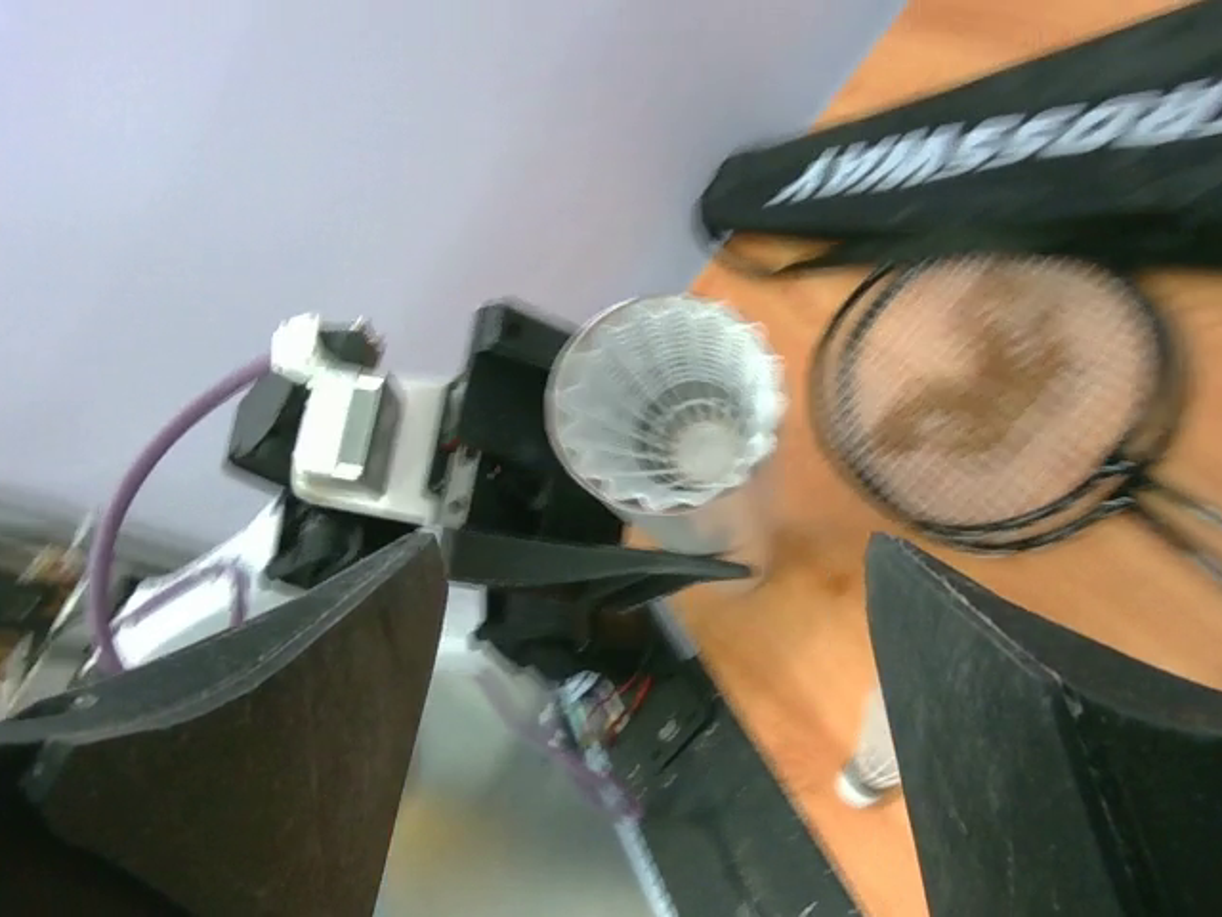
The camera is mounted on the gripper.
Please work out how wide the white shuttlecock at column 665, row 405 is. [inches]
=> 2.6
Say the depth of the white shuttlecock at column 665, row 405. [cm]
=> 25.4
